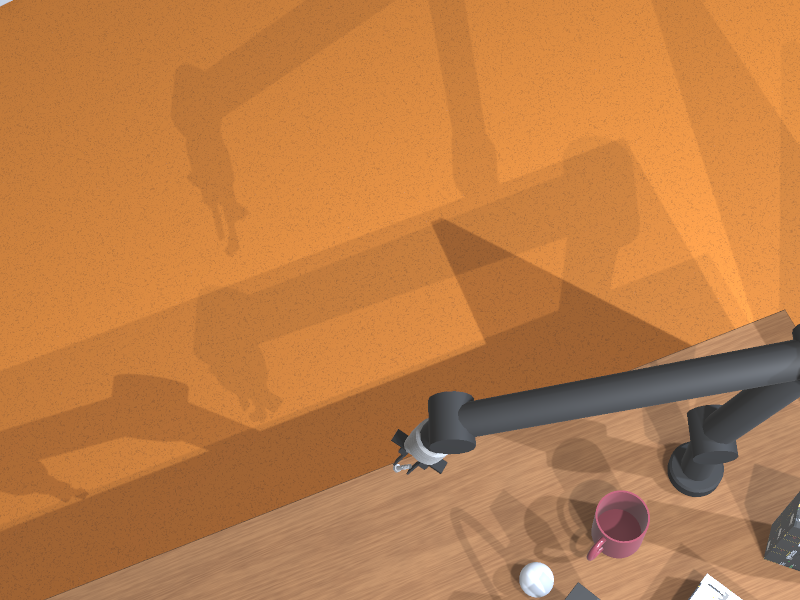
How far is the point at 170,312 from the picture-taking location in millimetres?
2791

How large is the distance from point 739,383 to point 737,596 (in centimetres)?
46.3

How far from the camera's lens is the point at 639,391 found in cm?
146.8

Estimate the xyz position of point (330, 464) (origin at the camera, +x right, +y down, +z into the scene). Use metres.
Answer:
(-0.166, 0.393, 2.567)

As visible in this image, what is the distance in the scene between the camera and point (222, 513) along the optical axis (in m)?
2.540

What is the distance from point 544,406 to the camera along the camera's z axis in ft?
4.993

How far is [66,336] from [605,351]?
137.9 cm

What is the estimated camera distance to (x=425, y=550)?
1842 mm

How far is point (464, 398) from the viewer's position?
5.225 ft

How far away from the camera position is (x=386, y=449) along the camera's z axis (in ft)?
8.431

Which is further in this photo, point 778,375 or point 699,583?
point 699,583

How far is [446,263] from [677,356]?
930mm

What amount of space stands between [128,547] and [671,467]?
52.60 inches

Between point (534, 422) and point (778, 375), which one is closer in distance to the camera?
point (778, 375)

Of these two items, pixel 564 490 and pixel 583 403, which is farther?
pixel 564 490

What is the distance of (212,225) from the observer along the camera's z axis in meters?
2.896

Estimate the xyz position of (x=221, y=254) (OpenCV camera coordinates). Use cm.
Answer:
(-47.4, -12.1, 285.4)
